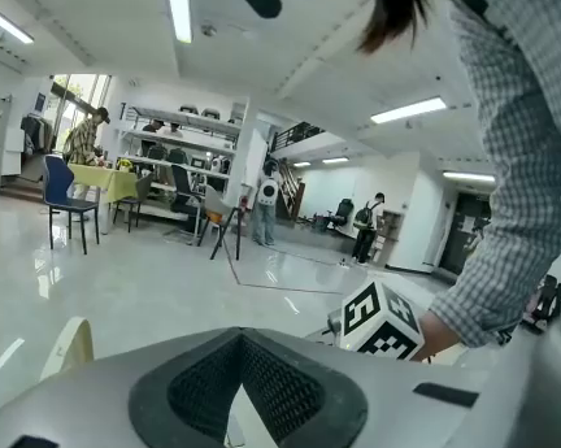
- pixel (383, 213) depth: 471 centimeters
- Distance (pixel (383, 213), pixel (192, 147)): 443 centimeters
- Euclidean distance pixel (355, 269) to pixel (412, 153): 310 centimeters
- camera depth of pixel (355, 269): 346 centimeters
